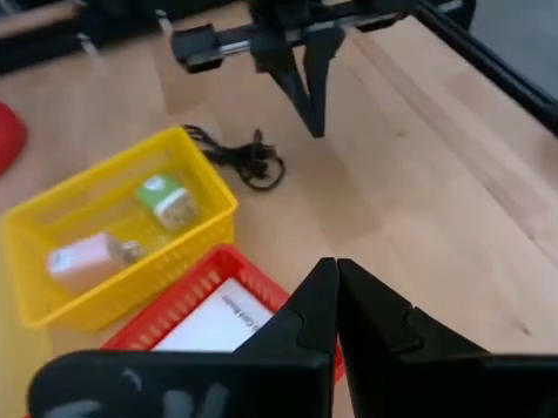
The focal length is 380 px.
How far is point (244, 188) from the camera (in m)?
0.346
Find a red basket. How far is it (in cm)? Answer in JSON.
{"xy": [222, 264], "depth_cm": 25.2}
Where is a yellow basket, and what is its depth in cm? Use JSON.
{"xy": [89, 206], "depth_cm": 31.1}
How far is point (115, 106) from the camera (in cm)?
44.0
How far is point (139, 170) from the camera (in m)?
0.323
